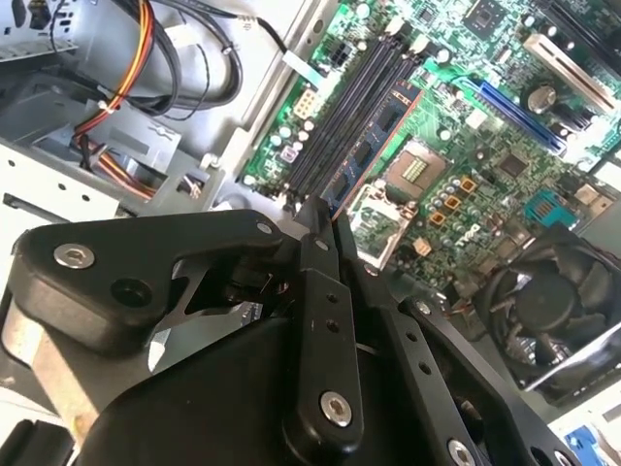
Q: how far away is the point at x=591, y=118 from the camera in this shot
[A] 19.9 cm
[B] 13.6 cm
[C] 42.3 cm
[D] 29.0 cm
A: D
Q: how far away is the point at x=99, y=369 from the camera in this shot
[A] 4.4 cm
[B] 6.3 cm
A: B
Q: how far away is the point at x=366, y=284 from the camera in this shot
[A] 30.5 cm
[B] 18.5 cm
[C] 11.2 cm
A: C
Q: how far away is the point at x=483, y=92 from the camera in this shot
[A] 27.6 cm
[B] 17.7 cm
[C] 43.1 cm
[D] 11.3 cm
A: A
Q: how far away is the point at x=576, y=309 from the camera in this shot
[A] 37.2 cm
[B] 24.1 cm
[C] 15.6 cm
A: B
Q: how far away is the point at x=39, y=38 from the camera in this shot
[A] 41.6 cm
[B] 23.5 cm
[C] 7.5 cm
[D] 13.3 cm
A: B
